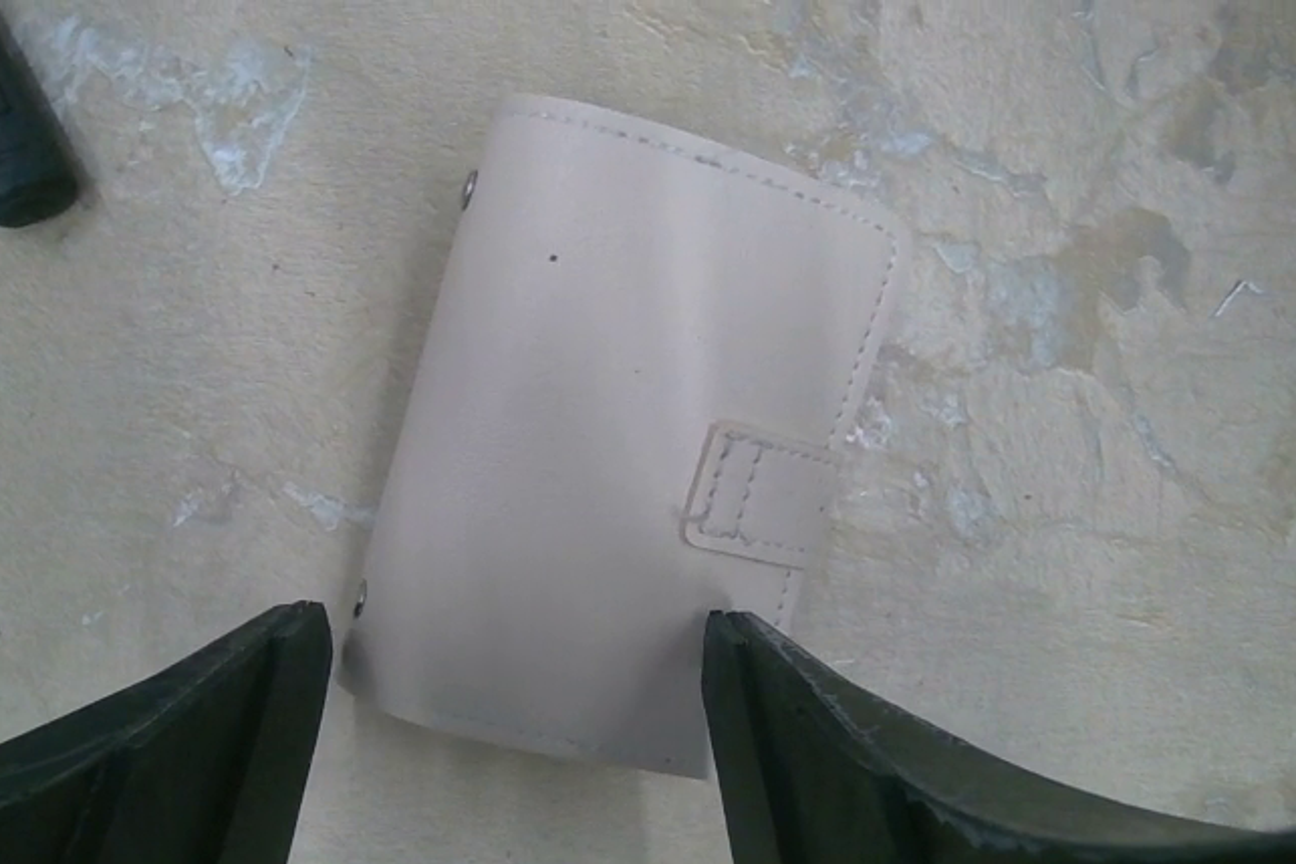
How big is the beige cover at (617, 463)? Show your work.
Real size ≈ 10.7 cm
Opposite edges: (532, 751), (712, 144)
Apparent size = √((712 - 532)² + (751 - 144)²) = 633 px
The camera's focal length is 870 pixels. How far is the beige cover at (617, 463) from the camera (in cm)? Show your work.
Depth = focal length × real size / apparent size = 870 × 10.7 / 633 = 14.7 cm
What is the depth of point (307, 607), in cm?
14.4
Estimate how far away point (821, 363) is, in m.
0.148
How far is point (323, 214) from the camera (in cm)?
17.2
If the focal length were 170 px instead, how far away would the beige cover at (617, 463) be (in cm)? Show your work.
Depth = focal length × real size / apparent size = 170 × 10.7 / 633 = 2.9 cm
